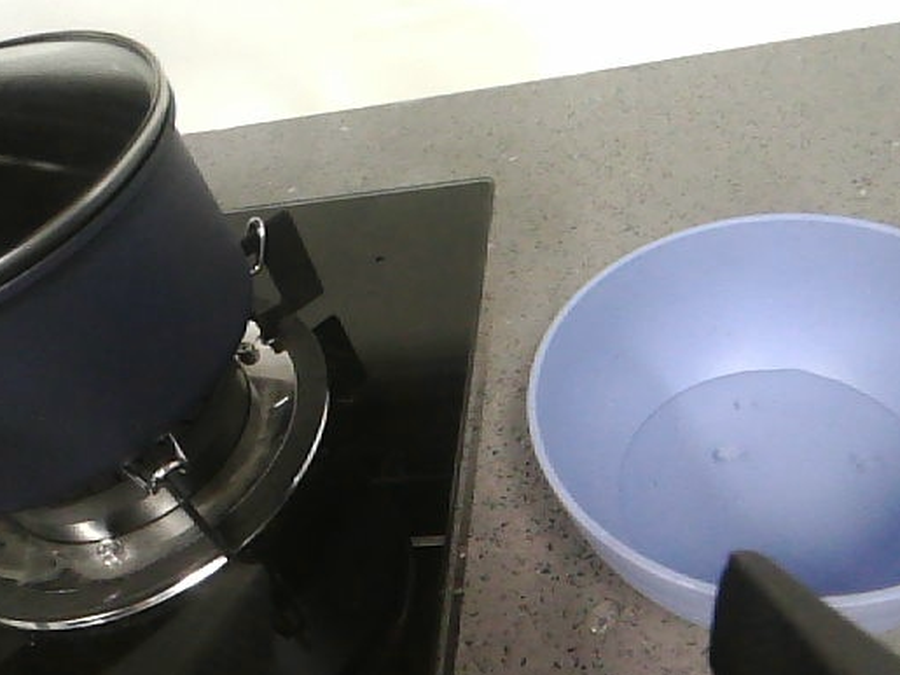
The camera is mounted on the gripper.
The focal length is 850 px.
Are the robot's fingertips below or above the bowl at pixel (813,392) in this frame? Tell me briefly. The robot's fingertips appear below the bowl at pixel (813,392) in the frame.
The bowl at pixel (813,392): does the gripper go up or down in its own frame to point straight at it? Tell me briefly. The gripper should go down.
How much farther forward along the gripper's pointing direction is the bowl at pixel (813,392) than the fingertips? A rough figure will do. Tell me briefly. That'd be 21 cm.
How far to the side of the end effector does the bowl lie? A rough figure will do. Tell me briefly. 12 cm right to line up with the bowl.
